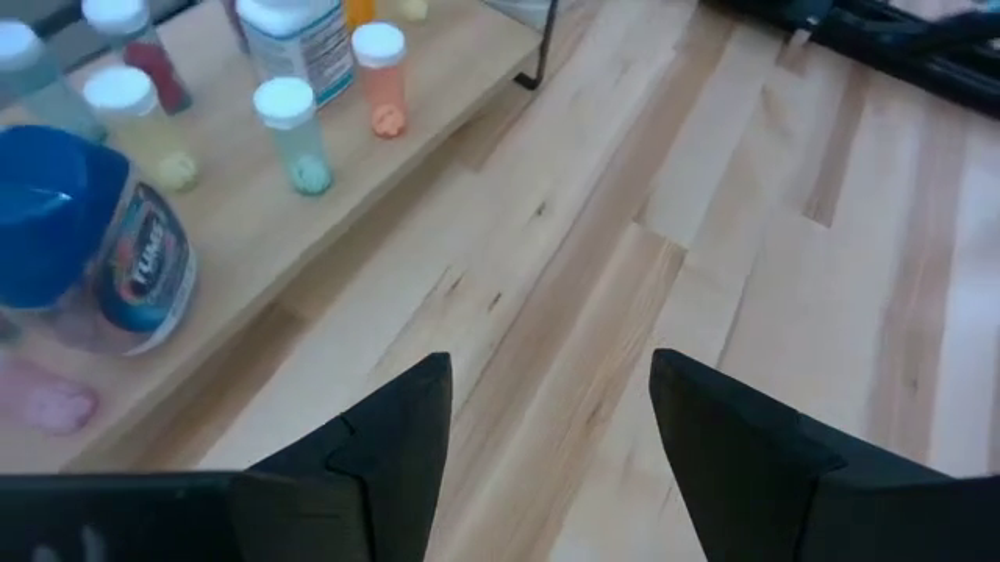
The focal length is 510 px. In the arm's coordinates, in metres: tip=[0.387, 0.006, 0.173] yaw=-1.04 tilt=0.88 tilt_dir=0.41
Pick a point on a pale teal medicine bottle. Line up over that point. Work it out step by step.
Pale teal medicine bottle: pixel (283, 96)
Where the gripper would land: (475, 493)
Error right in the image ≈ -0.104 m
Error up in the image ≈ 0.156 m
Image right, in the arm's axes = (cos(yaw), sin(yaw)) = (cos(-1.04), sin(-1.04)) = (0.506, -0.862)
Image up, in the arm's axes = (-sin(yaw), cos(yaw)) = (0.862, 0.506)
Move = error right × image right + error up × image up = -0.104 × (0.506, -0.862) + 0.156 × (0.862, 0.506) = (0.082, 0.169) m
Goal = tip + move = (0.387, 0.006) + (0.082, 0.169) = (0.469, 0.175) m
Length of the move = √(0.082² + 0.169²) = 0.188 m
Lined up already (within 0.02 m)? 0.188 ≥ 0.02, so no
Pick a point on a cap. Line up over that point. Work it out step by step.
Cap: pixel (377, 39)
Where the gripper would land: (475, 493)
Error right in the image ≈ -0.067 m
Error up in the image ≈ 0.202 m
Image right, in the arm's axes = (cos(yaw), sin(yaw)) = (cos(-1.04), sin(-1.04)) = (0.506, -0.862)
Image up, in the arm's axes = (-sin(yaw), cos(yaw)) = (0.862, 0.506)
Move = error right × image right + error up × image up = -0.067 × (0.506, -0.862) + 0.202 × (0.862, 0.506) = (0.140, 0.160) m
Goal = tip + move = (0.387, 0.006) + (0.140, 0.160) = (0.527, 0.166) m
Length of the move = √(0.140² + 0.160²) = 0.213 m
Lined up already (within 0.02 m)? 0.213 ≥ 0.02, so no
